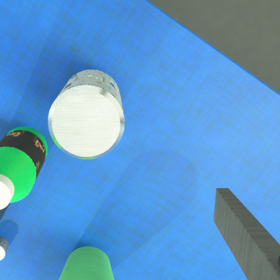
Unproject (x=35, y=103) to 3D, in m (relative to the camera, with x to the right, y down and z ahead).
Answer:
(-0.123, -0.043, 0.411)

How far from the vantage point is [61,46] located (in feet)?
1.295

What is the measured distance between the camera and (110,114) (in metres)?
0.298

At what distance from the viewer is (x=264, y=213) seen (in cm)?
48.2

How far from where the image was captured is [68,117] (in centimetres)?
29.6

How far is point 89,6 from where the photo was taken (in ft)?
1.263

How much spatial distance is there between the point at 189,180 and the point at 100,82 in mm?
198

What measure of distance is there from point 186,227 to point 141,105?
178 millimetres

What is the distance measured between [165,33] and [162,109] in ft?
0.281

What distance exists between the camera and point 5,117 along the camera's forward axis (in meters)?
0.413

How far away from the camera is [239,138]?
447 mm

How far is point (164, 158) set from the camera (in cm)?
44.6

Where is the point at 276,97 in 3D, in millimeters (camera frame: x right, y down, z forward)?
(160, -50, 435)

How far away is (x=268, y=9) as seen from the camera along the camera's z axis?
1326 mm

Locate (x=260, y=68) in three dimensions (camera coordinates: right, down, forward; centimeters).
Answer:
(45.2, -26.9, 138.9)

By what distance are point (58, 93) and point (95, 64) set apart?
0.182 ft
